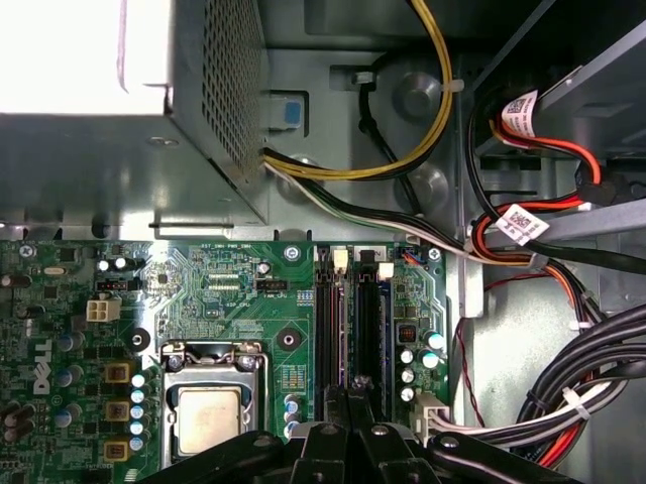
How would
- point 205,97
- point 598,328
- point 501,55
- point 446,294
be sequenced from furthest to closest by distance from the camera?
1. point 446,294
2. point 501,55
3. point 598,328
4. point 205,97

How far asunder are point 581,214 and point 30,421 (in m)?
0.252

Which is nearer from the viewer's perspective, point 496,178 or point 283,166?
point 283,166

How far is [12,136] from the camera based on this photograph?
7.3cm

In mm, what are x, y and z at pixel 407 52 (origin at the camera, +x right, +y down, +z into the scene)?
(47, -108, 221)

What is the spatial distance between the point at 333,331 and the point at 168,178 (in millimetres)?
119

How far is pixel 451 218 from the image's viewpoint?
21.6 centimetres

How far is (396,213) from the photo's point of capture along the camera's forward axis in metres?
0.205

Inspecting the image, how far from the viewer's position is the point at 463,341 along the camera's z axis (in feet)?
0.700

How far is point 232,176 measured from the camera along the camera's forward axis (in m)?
0.116

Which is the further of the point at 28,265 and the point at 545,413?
the point at 28,265

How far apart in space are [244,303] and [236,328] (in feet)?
0.043

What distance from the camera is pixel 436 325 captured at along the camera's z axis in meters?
0.202

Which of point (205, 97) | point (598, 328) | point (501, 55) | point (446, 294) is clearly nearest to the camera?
point (205, 97)

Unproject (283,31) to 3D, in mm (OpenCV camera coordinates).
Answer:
(-21, -112, 207)

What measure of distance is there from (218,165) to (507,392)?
19.9cm

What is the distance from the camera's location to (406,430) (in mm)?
115

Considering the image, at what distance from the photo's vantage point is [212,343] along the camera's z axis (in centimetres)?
19.7

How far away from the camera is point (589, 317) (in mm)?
167

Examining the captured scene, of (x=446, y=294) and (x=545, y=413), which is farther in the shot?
(x=446, y=294)

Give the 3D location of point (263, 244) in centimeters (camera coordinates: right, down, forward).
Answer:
(-3.0, -0.1, 20.3)

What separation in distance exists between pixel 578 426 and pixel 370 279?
0.101m

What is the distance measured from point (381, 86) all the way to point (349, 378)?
0.517ft
